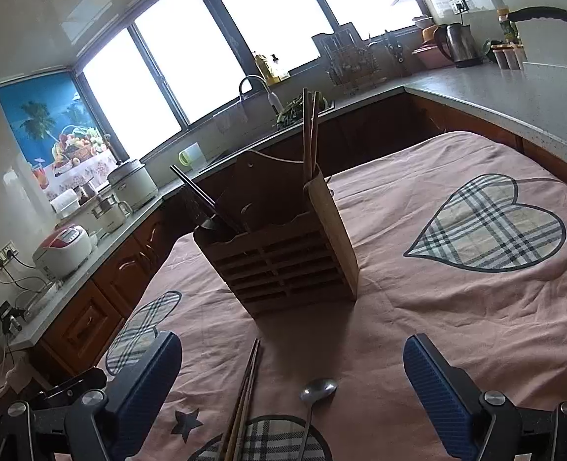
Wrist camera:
closer to viewer the spot at <353, 38> vs the spot at <211, 53>:
The spot at <353, 38>.
range to the spot at <324, 42>:
149.5 centimetres.
the spot at <104, 303> to the spot at <317, 312> straight line:
114.3 centimetres.
point-to-point distance the spot at <143, 323>–the spot at <324, 42>:
166.9 centimetres.
